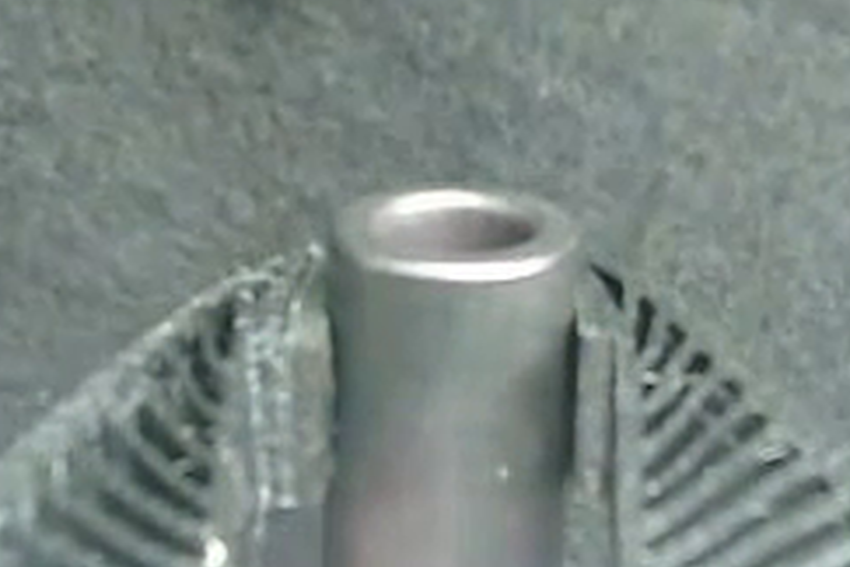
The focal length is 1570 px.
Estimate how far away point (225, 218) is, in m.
0.148
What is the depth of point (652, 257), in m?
0.153
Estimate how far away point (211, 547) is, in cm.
9.4
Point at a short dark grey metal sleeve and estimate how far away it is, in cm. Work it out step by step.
Position in the image: (449, 281)
Edges: (337, 453), (571, 453)
Apparent size = 571 - 337 = 234 px
True size ≈ 1.8 cm
Depth = focal length × true size / apparent size = 1570 × 1.8 / 234 = 12.1 cm
